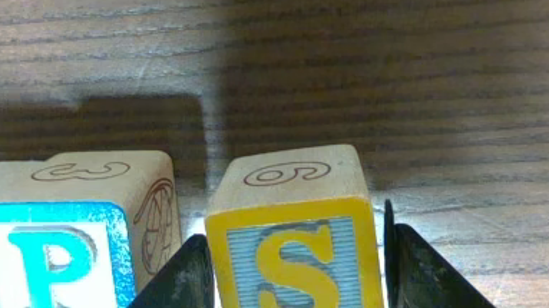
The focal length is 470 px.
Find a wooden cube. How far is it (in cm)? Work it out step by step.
Location: (290, 224)
Edges: (214, 258), (374, 238)
Apparent size = √((374 - 214)² + (258 - 238)²) = 161 px
Physical size ≈ 2.9 cm
Distance from the camera = focal length × physical size / apparent size = 470 × 2.9 / 161 = 8.5 cm
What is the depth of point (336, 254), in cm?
8.2
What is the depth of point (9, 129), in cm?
11.2
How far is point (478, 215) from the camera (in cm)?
11.1
